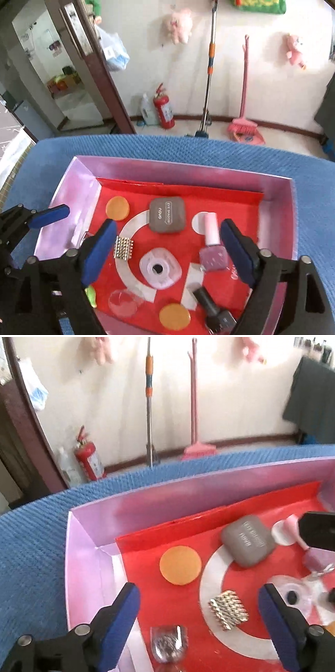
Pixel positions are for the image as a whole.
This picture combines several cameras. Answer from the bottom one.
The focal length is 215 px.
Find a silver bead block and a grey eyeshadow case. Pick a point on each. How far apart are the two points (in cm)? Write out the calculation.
Silver bead block: at (228, 610), depth ~ 16.7 cm
Grey eyeshadow case: at (249, 543), depth ~ 20.4 cm
Offset in the image plane ~ 5.8 cm
Depth offset = 20.4 - 16.7 = 3.7 cm
Straight-line distance = sqrt(offset in the image plane**2 + depth offset**2) = sqrt(5.8**2 + 3.7**2) = 6.9 cm
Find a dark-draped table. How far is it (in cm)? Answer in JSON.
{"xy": [332, 404], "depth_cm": 88.5}
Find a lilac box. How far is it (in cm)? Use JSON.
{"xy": [85, 553], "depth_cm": 17.7}
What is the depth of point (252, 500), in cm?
22.0
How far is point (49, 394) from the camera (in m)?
0.719
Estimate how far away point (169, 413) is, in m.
1.084
